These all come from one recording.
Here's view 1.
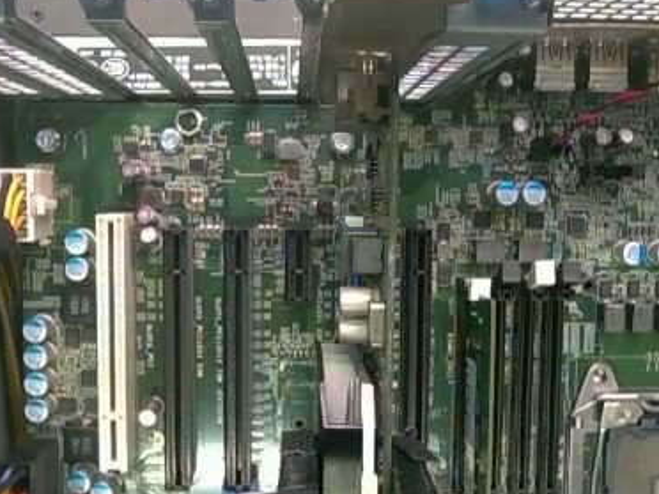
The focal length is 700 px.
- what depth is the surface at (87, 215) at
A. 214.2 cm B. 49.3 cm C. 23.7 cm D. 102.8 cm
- C. 23.7 cm
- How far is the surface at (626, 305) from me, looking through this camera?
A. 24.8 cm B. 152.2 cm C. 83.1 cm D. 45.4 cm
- A. 24.8 cm
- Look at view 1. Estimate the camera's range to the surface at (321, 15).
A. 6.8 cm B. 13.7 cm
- B. 13.7 cm
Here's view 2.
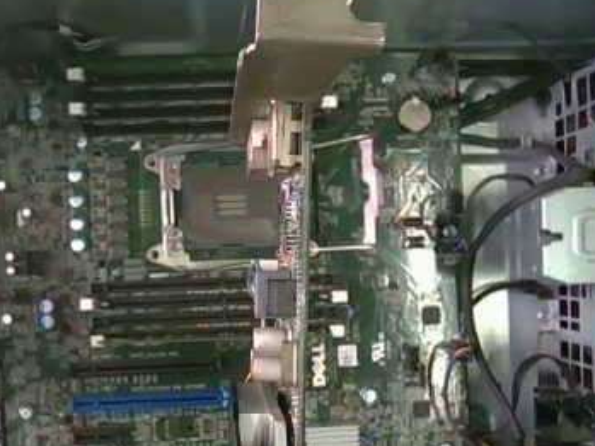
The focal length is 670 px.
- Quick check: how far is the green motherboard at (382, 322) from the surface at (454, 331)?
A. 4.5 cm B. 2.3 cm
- A. 4.5 cm
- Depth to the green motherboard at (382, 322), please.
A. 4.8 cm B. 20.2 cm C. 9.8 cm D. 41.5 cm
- D. 41.5 cm
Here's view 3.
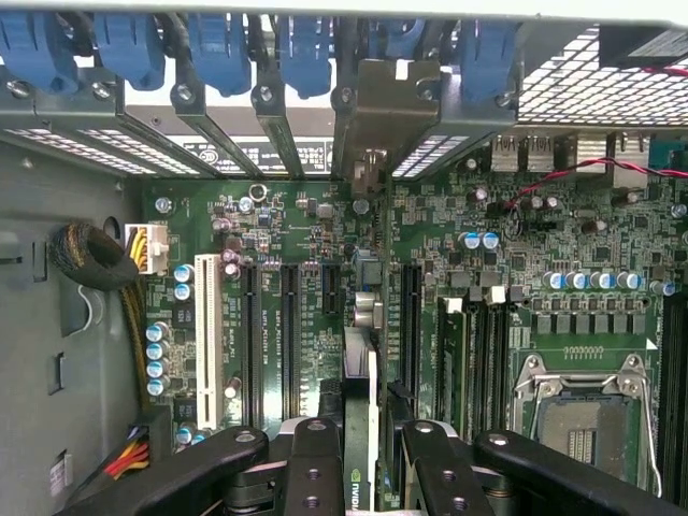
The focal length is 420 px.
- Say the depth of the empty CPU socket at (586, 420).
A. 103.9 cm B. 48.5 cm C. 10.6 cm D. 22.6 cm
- D. 22.6 cm
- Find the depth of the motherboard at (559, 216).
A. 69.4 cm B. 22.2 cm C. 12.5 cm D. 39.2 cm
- B. 22.2 cm
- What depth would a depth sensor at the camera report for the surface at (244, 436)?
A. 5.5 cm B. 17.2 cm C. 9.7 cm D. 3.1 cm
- C. 9.7 cm
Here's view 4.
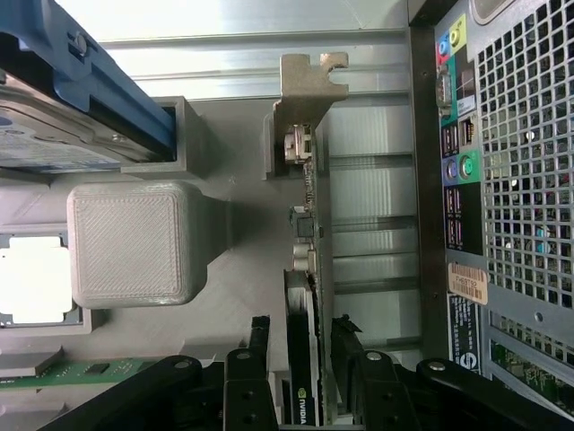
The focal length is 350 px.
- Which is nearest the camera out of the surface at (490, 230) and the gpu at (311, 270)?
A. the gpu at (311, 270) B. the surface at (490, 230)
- A. the gpu at (311, 270)
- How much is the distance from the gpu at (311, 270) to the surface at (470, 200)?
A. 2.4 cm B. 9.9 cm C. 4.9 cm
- B. 9.9 cm
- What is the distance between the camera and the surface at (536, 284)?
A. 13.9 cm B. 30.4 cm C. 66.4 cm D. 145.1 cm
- A. 13.9 cm
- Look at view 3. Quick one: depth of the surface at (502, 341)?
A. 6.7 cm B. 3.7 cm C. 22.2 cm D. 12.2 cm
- C. 22.2 cm
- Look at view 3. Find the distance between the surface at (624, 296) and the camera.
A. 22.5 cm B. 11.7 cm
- A. 22.5 cm
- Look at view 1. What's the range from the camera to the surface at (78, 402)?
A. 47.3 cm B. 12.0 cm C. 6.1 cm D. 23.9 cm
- D. 23.9 cm
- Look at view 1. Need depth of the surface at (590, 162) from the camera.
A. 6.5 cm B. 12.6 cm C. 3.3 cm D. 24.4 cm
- D. 24.4 cm
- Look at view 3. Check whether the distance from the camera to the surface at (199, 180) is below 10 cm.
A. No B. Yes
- A. No
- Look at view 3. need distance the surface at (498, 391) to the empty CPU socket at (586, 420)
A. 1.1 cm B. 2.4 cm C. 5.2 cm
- C. 5.2 cm
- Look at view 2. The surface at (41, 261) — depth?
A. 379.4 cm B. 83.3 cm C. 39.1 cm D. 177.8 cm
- C. 39.1 cm
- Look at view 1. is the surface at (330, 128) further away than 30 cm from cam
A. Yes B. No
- B. No
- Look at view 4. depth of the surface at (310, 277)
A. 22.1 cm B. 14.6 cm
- B. 14.6 cm
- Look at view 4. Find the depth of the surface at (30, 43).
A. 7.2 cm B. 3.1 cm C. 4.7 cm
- A. 7.2 cm
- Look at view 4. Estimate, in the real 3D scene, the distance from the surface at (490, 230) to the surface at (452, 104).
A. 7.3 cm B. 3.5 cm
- A. 7.3 cm
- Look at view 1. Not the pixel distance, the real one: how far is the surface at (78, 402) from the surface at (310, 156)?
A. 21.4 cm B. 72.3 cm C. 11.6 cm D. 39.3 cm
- C. 11.6 cm
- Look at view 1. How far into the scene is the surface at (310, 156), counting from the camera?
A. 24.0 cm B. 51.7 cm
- A. 24.0 cm
